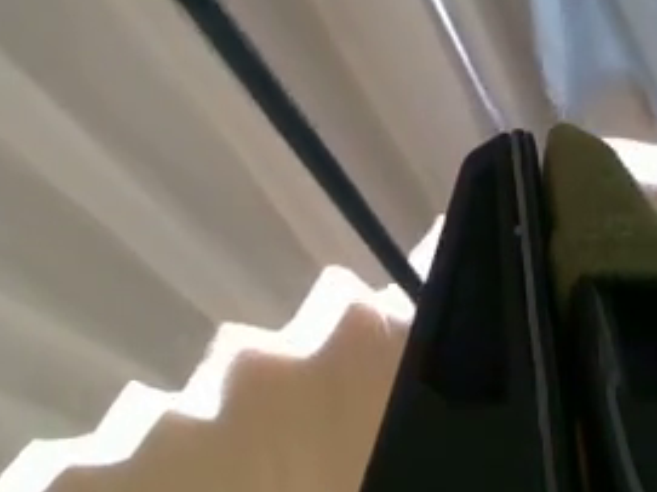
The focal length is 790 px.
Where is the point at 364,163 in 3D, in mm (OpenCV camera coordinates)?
(47, -106, 1021)

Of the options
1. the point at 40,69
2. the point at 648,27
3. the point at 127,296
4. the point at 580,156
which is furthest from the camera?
the point at 127,296

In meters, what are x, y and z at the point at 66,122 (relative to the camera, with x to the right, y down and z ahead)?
(-0.276, -0.134, 0.909)

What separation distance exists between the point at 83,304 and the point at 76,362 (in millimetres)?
131

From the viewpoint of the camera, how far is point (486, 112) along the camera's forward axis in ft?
3.202

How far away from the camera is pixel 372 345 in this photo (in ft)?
4.037

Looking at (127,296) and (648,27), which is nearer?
(648,27)

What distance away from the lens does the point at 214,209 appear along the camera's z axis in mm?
1043

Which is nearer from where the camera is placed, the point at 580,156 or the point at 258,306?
the point at 580,156

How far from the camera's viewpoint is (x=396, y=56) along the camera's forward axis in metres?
0.904

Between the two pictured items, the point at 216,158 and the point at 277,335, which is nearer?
the point at 216,158

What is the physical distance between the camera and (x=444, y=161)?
3.413ft

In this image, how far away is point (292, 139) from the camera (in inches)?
23.80

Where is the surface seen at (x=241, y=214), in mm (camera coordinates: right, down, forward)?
(-109, -42, 1059)

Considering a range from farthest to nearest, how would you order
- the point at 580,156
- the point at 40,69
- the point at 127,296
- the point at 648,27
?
1. the point at 127,296
2. the point at 40,69
3. the point at 648,27
4. the point at 580,156

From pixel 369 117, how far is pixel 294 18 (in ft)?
0.550

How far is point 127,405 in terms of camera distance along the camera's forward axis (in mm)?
1322

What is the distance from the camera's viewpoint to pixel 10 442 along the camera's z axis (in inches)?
52.16

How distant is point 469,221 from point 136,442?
1.318 metres

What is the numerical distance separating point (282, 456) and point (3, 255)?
465mm

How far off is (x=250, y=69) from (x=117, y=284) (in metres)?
0.624

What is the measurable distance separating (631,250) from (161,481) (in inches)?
49.96

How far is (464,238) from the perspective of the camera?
0.092 metres
